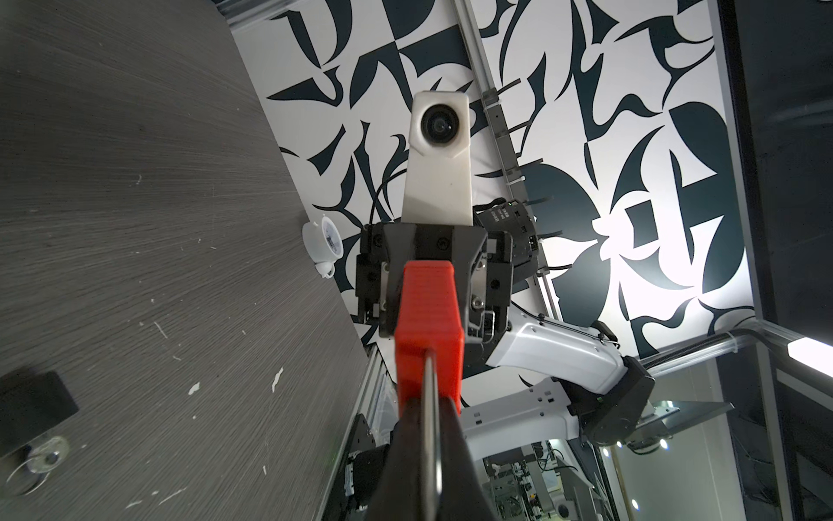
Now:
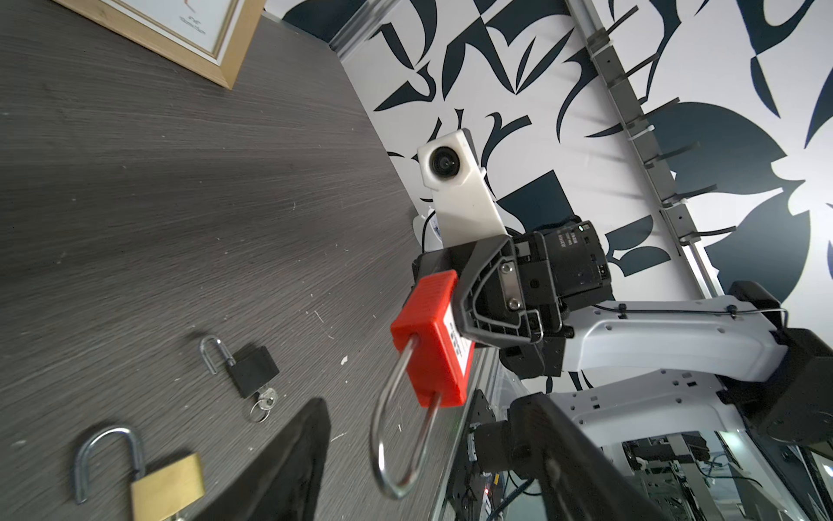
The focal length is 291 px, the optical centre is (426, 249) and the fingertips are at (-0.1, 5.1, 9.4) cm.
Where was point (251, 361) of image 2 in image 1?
[22, 396]
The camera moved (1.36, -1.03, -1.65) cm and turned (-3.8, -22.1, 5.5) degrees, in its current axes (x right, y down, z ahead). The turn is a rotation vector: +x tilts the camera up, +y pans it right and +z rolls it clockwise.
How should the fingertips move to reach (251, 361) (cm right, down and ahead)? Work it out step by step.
Match in image 1: (22, 396)
Lens distortion: small
Without the rotation = (22, 396) rotated by (3.8, 22.1, -5.5) degrees = (257, 354)
Disparity in y = 354 - 361 = -7 px, too small to triangulate
Depth by eye ≈ 25.1 cm
Right of the camera ≈ -15.2 cm
Down from the camera ≈ 9.1 cm
Offset = (right, down, depth) - fingertips = (-15.2, 9.1, 25.1) - (-0.1, 5.1, 9.4) = (-15.1, 4.0, 15.7) cm
Between the fingers? no
